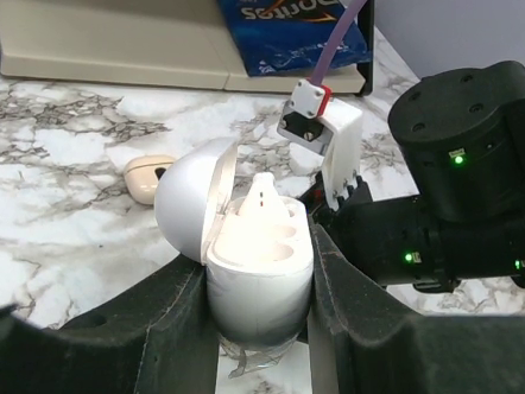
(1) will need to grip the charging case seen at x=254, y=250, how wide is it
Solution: In reality, the charging case seen at x=254, y=250 is 48 millimeters wide.
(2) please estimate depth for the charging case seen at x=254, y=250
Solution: By my estimate, the charging case seen at x=254, y=250 is 103 millimeters from the camera.
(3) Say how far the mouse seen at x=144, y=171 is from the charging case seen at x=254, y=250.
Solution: A straight line from the mouse seen at x=144, y=171 to the charging case seen at x=254, y=250 would be 313 millimeters long.
